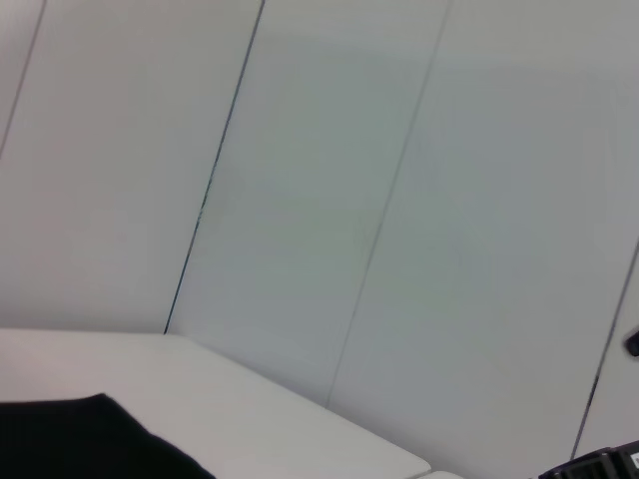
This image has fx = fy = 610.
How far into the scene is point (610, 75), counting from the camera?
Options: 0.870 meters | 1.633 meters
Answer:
0.870 meters
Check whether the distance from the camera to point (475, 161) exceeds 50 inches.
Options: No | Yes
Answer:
No
